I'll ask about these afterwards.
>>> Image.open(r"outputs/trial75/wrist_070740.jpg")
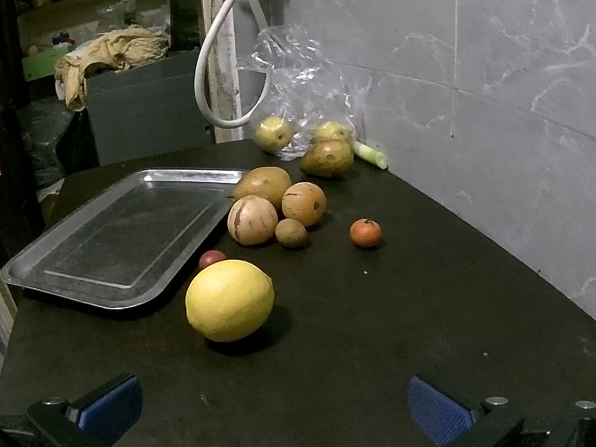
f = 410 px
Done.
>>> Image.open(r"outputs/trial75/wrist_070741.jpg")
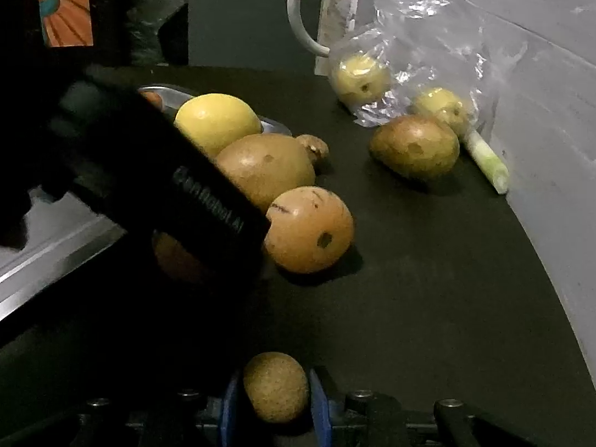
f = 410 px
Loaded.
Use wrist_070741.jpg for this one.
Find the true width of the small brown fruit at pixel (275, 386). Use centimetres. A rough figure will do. It measures about 2 cm.
